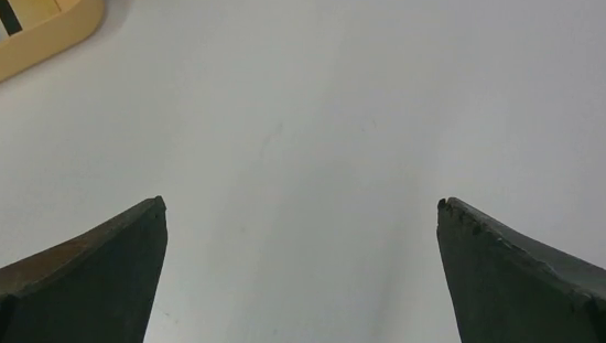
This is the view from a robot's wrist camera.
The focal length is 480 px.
Of the spot at (209,213) and the spot at (534,317), the more distant from the viewpoint is the spot at (209,213).
The spot at (164,54) appears at a camera distance of 41.3 centimetres.
The spot at (248,74) appears at a camera distance of 40.6 centimetres.
The image puts the spot at (255,254) at a depth of 35.1 centimetres.
The spot at (19,201) has a depth from the camera of 36.4 centimetres.
In the real scene, the spot at (255,254) and the spot at (19,201) are separated by 18.6 centimetres, point to point.
The z-distance from the camera to the spot at (230,97) is 39.8 centimetres.
